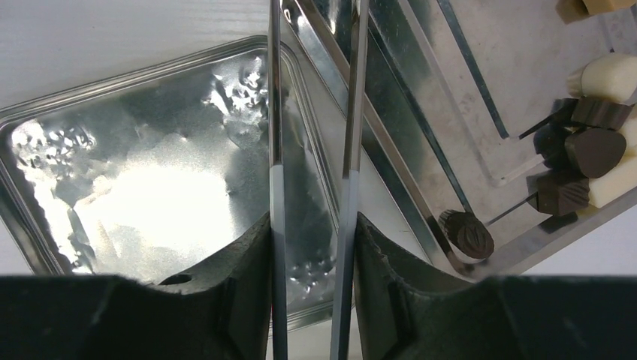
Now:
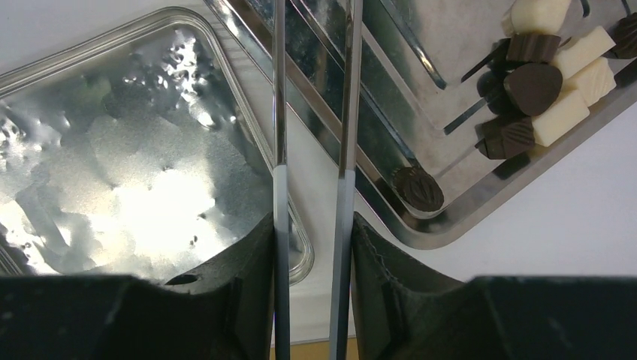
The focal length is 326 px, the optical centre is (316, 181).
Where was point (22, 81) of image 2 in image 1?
[99, 91]
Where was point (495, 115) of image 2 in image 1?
[547, 169]
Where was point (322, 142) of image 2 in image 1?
[386, 181]
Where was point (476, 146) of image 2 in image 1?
[528, 198]
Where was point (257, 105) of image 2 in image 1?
[328, 139]
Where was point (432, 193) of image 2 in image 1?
[484, 241]
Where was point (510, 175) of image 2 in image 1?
[556, 230]
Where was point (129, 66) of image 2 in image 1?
[207, 87]
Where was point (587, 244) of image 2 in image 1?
hidden
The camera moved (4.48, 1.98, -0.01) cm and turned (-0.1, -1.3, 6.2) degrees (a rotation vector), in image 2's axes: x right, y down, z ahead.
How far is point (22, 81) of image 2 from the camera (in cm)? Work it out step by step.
Match in image 1: (99, 91)
Lens distortion: small
With the camera's turn undone = (99, 91) rotated by (0.1, 1.3, -6.2) degrees = (101, 115)
Disparity in x = 101 - 22 = 79 px
Pixels from centre = 101 - 316 = -215 px
Depth = (focal length * move right - pixels from centre * move ahead) / disparity = (326 * 4.48 - (-215) * (-0.01)) / 79 = (1460.48 - 2.15) / 79 = 1458.33 / 79 = 18.5 cm
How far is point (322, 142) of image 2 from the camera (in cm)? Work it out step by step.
Match in image 1: (386, 181)
Lens distortion: small
With the camera's turn undone = (386, 181) rotated by (0.1, 1.3, -6.2) degrees = (393, 172)
Disparity in x = 393 - 322 = 71 px
Pixels from centre = 393 - 316 = 77 px
Depth = (focal length * move right - pixels from centre * move ahead) / disparity = (326 * 4.48 - 77 * (-0.01)) / 71 = (1460.48 - (-0.77)) / 71 = 1461.25 / 71 = 20.6 cm
